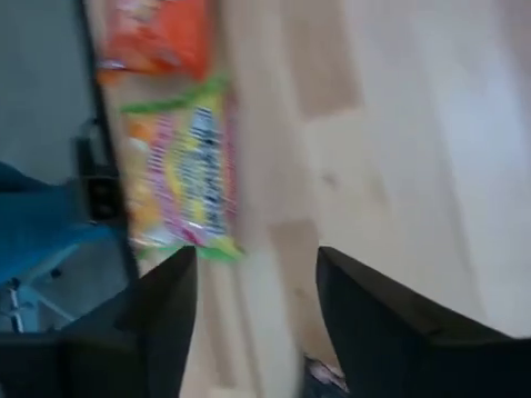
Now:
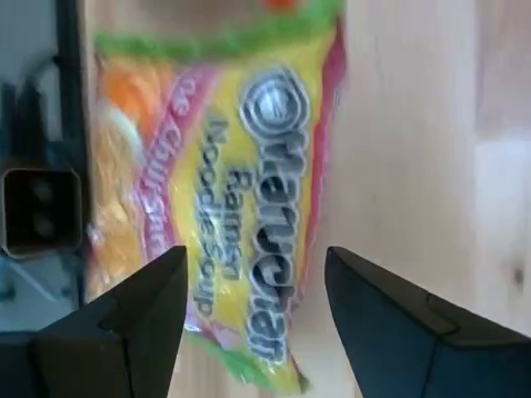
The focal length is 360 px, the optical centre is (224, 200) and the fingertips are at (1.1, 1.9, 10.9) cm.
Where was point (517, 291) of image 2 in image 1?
[332, 189]
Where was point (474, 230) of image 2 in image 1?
[312, 166]
